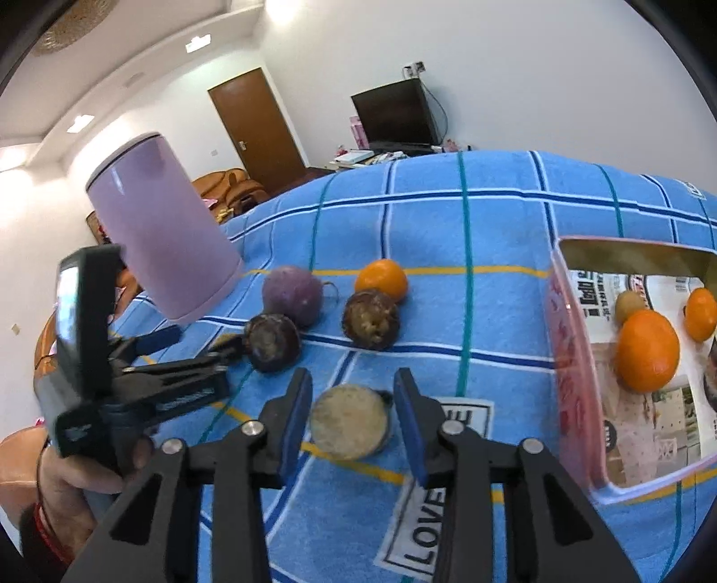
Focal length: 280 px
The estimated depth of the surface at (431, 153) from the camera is 53.9 in.
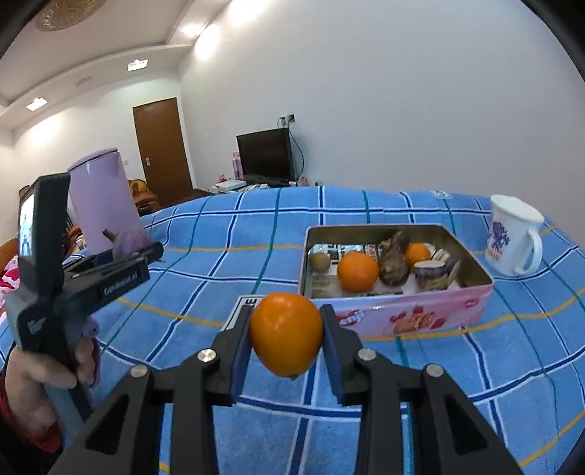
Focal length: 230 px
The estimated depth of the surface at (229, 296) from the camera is 10.4 in.
